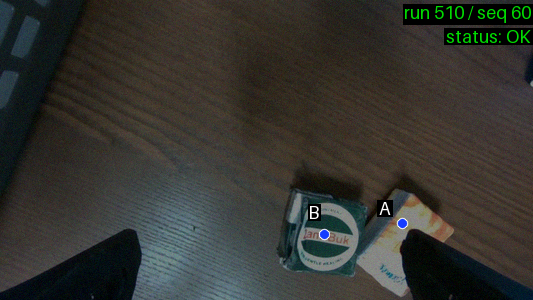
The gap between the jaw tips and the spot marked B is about 13 cm.
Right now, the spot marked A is 17 cm from the gripper tips.
